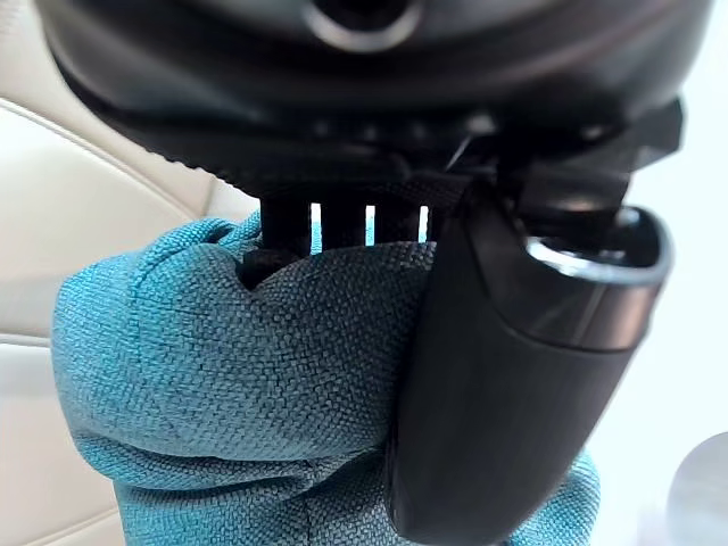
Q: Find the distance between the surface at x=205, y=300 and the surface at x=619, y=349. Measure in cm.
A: Roughly 6.7 centimetres.
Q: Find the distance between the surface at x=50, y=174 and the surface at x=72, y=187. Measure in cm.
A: Roughly 2.1 centimetres.
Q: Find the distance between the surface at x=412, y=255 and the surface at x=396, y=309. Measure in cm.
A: Roughly 1.1 centimetres.
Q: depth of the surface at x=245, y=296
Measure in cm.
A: Roughly 6.2 centimetres.
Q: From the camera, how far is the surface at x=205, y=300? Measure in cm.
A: Roughly 6.2 centimetres.
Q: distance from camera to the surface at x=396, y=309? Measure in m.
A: Roughly 0.062 metres.
